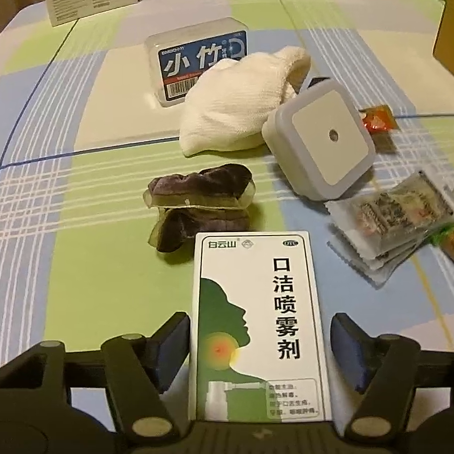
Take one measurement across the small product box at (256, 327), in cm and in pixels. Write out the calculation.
True size ≈ 4.9 cm
Endpoints: (191, 328), (321, 327)
Apparent size = √((321 − 191)² + (328 − 327)²) = 130 px
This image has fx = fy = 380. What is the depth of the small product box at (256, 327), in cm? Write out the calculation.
Distance = focal length × true size / apparent size = 380 × 4.9 / 130 = 14.3 cm
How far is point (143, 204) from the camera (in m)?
0.237
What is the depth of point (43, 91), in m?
0.318
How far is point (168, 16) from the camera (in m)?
0.415
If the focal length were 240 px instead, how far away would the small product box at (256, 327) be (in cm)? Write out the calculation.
Distance = focal length × true size / apparent size = 240 × 4.9 / 130 = 9.0 cm
